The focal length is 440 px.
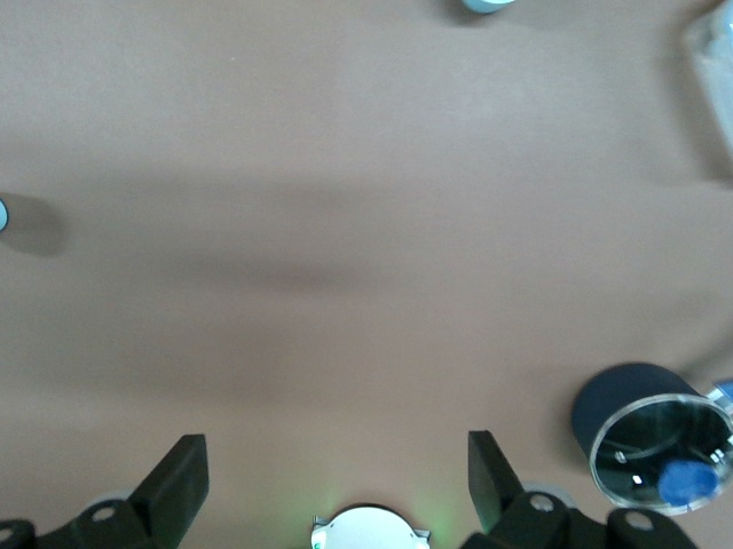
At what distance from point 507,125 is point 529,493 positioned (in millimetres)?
468

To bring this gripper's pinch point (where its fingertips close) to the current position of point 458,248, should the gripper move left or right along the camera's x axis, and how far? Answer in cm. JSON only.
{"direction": "right", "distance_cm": 12.2}

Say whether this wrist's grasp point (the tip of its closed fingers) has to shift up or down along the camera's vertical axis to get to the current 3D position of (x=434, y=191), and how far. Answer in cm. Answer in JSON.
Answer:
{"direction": "up", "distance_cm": 16.1}

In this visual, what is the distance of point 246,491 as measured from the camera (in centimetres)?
70.4

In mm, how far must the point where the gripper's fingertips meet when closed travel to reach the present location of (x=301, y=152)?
425

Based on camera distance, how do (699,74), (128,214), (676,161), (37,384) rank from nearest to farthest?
(699,74), (676,161), (128,214), (37,384)

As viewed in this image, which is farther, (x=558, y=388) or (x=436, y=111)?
(x=558, y=388)

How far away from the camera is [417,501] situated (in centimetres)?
68.5

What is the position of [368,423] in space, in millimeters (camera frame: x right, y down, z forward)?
(-2, 215, 645)

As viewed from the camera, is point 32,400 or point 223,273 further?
point 32,400

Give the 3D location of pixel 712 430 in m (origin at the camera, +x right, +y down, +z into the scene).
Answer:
(0.429, 0.193, 0.548)

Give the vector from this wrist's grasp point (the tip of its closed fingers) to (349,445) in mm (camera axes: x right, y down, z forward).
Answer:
(-18, 193, 496)

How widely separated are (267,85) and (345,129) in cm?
10.2

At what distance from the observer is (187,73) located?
50.9 centimetres

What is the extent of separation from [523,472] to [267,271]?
1.559 ft

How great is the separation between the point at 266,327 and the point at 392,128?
12.16 inches

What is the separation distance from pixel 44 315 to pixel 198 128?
363mm

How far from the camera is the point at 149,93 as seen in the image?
519mm

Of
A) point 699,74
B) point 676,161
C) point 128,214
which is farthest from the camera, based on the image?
point 128,214

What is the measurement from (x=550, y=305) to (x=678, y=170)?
210 millimetres

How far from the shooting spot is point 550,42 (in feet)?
1.54

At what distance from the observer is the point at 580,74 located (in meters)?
0.48

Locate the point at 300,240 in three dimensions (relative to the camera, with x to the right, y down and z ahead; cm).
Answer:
(-8.7, -4.5, 56.4)

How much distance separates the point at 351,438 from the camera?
0.66 meters

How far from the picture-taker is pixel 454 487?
0.67 meters

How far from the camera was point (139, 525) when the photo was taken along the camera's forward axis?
0.10 meters

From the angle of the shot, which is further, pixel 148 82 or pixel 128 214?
pixel 128 214
